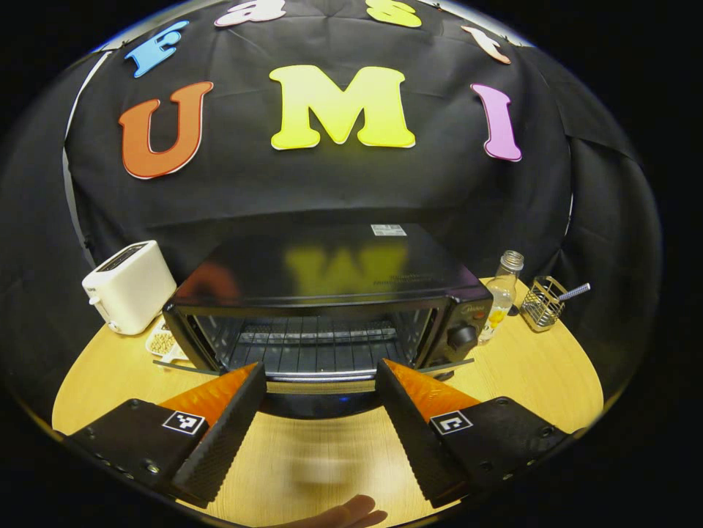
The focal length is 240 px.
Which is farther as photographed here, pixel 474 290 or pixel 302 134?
pixel 302 134

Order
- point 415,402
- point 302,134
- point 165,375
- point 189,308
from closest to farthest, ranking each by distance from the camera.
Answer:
1. point 415,402
2. point 189,308
3. point 165,375
4. point 302,134

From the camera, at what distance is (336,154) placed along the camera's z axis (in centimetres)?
47.3

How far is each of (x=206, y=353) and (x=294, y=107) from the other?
551mm

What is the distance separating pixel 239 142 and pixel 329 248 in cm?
39.5

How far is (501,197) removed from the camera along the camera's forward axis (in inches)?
21.69

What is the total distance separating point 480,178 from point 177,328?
0.715 metres

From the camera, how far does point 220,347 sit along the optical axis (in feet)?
0.781

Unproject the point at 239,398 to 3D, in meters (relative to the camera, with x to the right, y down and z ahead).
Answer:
(-0.053, 0.077, 0.089)

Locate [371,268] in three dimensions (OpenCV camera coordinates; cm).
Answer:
(2.0, 0.5, 23.5)

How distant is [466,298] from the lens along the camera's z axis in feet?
0.627

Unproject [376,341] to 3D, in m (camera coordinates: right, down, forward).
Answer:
(0.039, 0.127, 0.323)

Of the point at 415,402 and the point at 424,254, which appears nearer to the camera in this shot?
the point at 415,402

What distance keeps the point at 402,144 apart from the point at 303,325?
1.607 ft

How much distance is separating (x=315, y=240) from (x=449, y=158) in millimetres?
454

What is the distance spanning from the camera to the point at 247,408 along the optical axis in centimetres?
9.5

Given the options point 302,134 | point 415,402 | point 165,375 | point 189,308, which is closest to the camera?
point 415,402

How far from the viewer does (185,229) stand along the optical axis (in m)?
0.480

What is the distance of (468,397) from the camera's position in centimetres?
8.9

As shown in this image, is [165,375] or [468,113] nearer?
[165,375]

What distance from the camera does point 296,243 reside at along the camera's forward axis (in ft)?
0.974

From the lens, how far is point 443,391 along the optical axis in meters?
0.100

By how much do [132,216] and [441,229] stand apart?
0.861 meters
